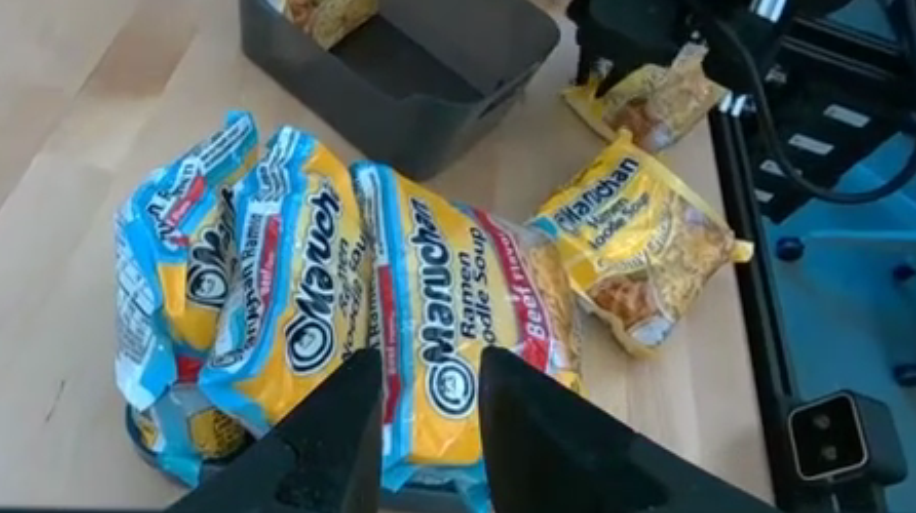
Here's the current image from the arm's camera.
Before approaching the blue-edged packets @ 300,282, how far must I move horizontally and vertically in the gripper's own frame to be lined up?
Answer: 3.2 cm left and 2.9 cm down.
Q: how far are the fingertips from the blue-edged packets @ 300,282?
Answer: 12.0 cm.
